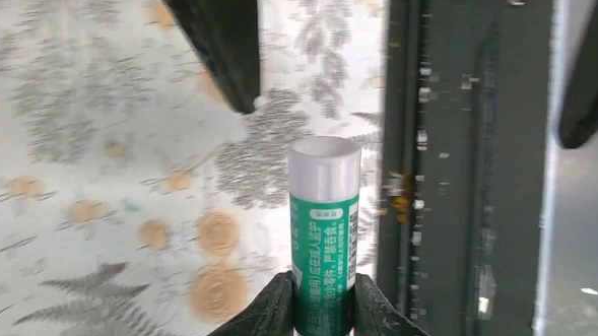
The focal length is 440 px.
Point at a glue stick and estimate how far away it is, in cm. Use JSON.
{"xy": [323, 155], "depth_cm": 11.3}
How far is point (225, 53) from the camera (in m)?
0.102
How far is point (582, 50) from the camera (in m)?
0.105
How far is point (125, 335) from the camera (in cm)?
28.0
